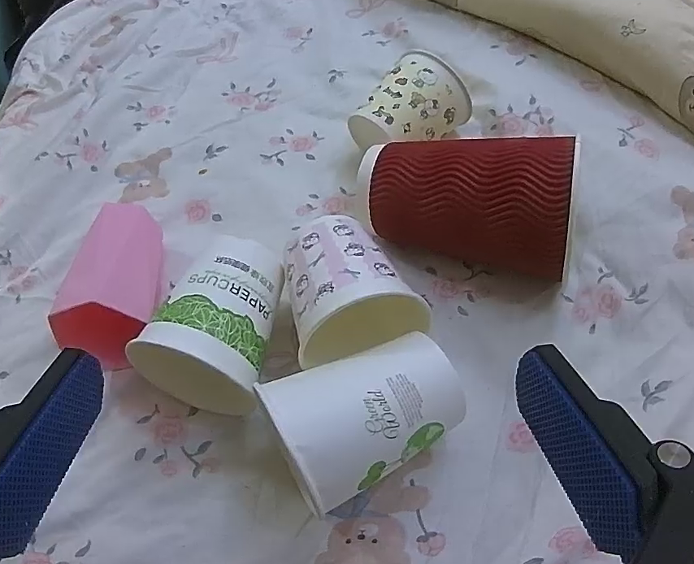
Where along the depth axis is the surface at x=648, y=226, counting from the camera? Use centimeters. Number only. 28.8
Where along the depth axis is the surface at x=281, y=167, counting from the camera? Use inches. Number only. 14.7
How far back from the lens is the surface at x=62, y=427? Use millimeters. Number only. 90
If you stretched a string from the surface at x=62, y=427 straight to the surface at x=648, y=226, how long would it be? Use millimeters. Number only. 333
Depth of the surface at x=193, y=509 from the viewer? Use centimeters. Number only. 24.0
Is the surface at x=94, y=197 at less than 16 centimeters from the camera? No.
